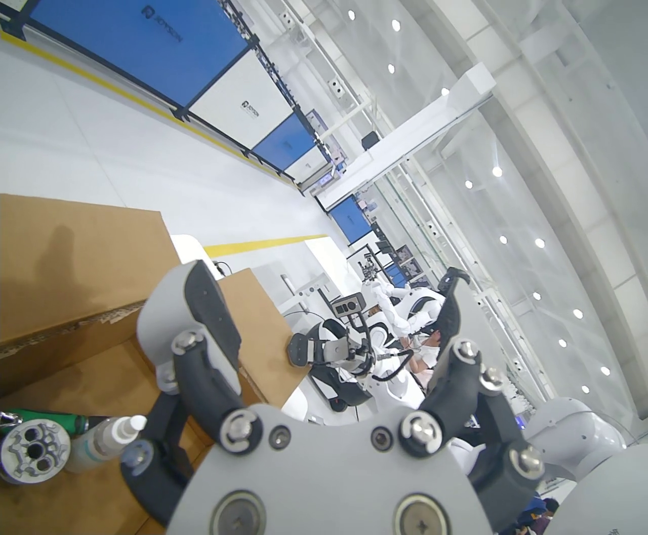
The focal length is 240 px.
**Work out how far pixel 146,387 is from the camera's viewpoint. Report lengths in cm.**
36.3cm or so.

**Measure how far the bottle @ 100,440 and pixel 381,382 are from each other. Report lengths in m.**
Roughly 0.419m in a straight line.

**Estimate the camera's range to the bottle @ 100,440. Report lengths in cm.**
Estimated at 21.6cm.

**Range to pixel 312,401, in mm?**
About 1774mm.

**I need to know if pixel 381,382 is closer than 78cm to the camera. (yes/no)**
Yes.

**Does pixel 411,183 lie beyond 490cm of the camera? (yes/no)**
Yes.

